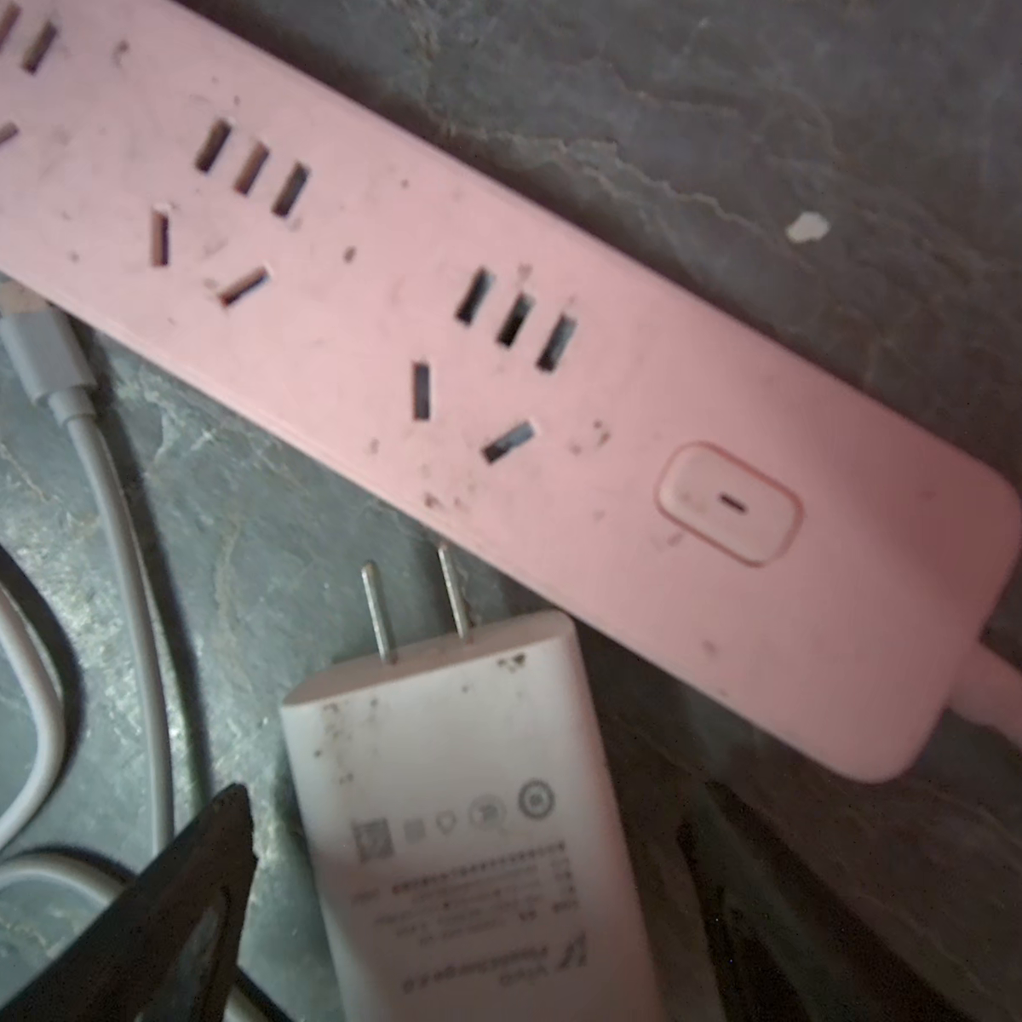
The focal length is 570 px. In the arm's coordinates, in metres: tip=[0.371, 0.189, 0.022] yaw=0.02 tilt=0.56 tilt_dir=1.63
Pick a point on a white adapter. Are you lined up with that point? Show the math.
White adapter: at (482, 913)
Where the gripper would land: (466, 827)
Offset right in the picture ≈ 0.003 m
Offset up in the picture ≈ -0.005 m
Picture right, in the arm's axes = (cos(yaw), sin(yaw)) = (cos(0.02), sin(0.02)) = (1.000, 0.020)
Picture up, in the arm's axes = (-sin(yaw), cos(yaw)) = (-0.020, 1.000)
Move = offset right × picture right + offset up × picture up = 0.003 × (1.000, 0.020) + (-0.005) × (-0.020, 1.000) = (0.003, -0.005) m
New position = tip + move = (0.371, 0.189) + (0.003, -0.005) = (0.374, 0.184) m
Distance to move = √(0.003² + (-0.005)²) = 0.006 m
Lined up (within 0.02 m)? 0.006 < 0.02, so yes
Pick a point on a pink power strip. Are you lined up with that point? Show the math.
Pink power strip: at (691, 487)
Where the gripper would land: (466, 827)
Offset right in the picture ≈ 0.031 m
Offset up in the picture ≈ 0.050 m
Picture right, in the arm's axes = (cos(yaw), sin(yaw)) = (cos(0.02), sin(0.02)) = (1.000, 0.020)
Picture up, in the arm's axes = (-sin(yaw), cos(yaw)) = (-0.020, 1.000)
Move = offset right × picture right + offset up × picture up = 0.031 × (1.000, 0.020) + 0.050 × (-0.020, 1.000) = (0.030, 0.051) m
New position = tip + move = (0.371, 0.189) + (0.030, 0.051) = (0.401, 0.240) m
Distance to move = √(0.030² + 0.051²) = 0.059 m
Lined up (within 0.02 m)? 0.059 ≥ 0.02, so no
